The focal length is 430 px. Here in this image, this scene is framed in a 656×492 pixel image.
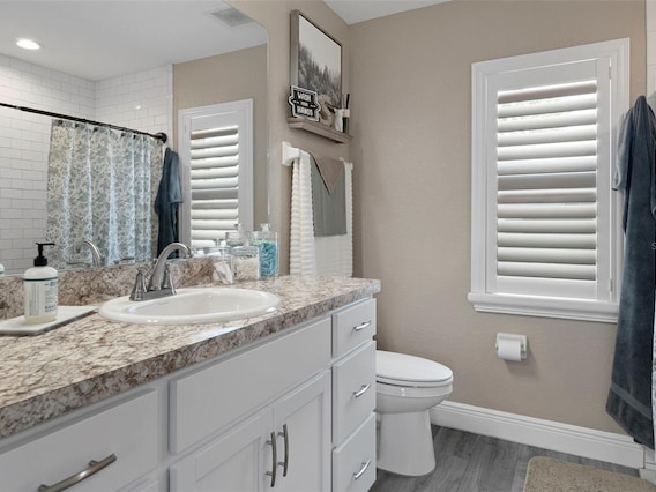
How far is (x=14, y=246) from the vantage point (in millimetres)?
1128

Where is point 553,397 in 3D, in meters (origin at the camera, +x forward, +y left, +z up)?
(2.32, -1.20, -0.81)

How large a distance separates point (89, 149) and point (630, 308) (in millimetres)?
2298

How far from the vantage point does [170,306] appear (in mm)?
1373

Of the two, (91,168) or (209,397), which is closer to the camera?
(209,397)

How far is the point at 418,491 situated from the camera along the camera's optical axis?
1958 mm

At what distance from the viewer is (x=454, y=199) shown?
253 centimetres

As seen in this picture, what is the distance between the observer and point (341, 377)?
149 centimetres

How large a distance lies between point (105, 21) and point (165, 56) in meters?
0.22

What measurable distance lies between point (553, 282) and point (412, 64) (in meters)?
1.49

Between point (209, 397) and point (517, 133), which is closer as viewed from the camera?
point (209, 397)

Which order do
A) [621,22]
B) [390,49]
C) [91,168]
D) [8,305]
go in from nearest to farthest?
1. [8,305]
2. [91,168]
3. [621,22]
4. [390,49]

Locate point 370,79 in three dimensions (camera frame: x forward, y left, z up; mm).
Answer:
(2783, -268, 1066)

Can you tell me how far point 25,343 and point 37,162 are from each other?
55cm

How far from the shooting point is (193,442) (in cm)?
89

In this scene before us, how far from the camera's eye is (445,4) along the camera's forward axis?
2533 mm

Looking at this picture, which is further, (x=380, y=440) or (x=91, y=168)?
(x=380, y=440)

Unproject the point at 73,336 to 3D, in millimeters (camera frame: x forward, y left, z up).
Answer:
(925, 545, -194)

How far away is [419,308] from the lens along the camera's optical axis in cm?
265

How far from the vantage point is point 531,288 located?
2328 mm

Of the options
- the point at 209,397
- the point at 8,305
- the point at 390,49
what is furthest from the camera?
the point at 390,49

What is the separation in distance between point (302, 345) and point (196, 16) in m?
1.34

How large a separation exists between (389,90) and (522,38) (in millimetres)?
769
